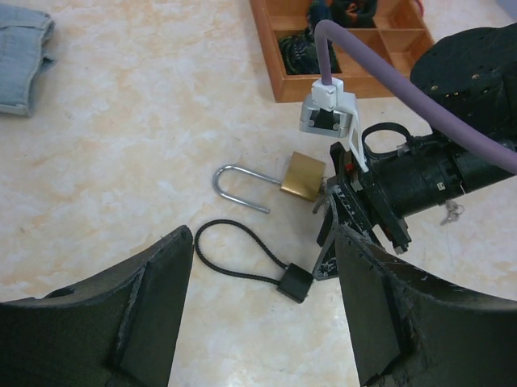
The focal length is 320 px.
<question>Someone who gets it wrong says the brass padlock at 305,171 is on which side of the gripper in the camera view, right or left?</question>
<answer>left</answer>
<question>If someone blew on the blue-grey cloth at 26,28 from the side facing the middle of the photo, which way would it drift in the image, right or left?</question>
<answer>left</answer>
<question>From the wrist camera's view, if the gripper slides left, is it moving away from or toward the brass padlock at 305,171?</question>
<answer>away from</answer>
